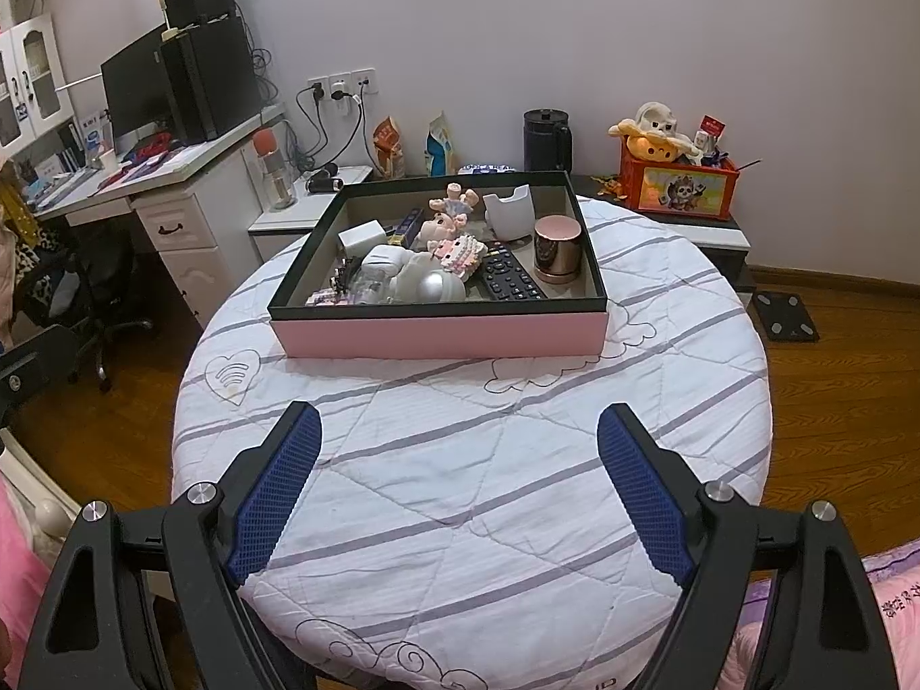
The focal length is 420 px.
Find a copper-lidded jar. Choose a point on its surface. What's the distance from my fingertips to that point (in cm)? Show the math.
Where the fingertips would meet: at (460, 414), depth ≈ 12.9 cm
Copper-lidded jar: at (556, 235), depth ≈ 37.1 cm
Ahead = object depth - fingertip depth = 37.1 - 12.9 = 24.2 cm
Right of the fingertips ≈ 9.0 cm
Down from the fingertips ≈ -9.6 cm
Distance = sqrt(ahead^2 + right^2 + down^2) = sqrt(24.2^2 + 9.0^2 + (-9.6)^2) = 27.5 cm
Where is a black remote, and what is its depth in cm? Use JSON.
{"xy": [507, 280], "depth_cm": 38.1}
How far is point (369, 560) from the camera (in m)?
0.22
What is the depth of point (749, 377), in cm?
28.1
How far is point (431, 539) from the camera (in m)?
0.23
